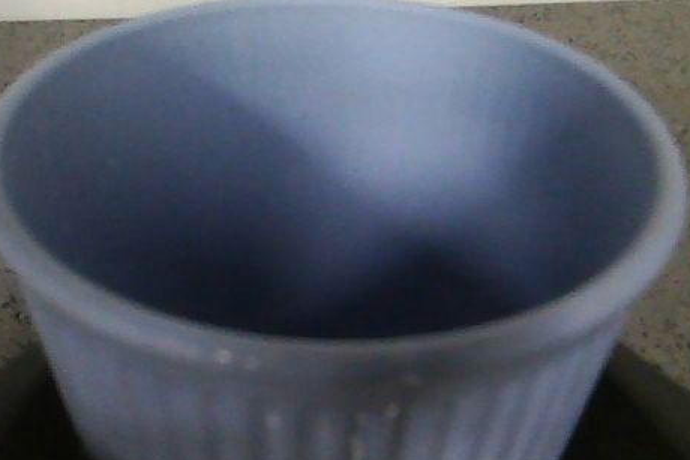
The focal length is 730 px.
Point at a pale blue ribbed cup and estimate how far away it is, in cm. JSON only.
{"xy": [332, 246], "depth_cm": 12.8}
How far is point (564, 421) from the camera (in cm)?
7.2
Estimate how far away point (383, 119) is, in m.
0.117
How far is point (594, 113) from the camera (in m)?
0.092
